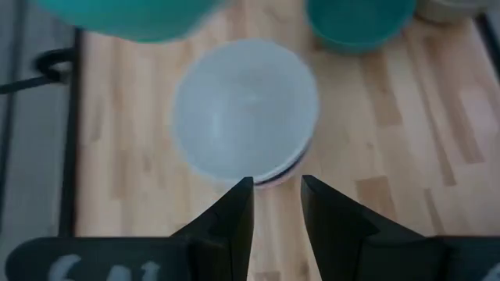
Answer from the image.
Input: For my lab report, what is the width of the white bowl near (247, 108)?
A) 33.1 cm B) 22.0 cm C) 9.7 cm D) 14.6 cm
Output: D)
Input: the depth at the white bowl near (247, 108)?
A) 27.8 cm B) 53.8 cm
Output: A)
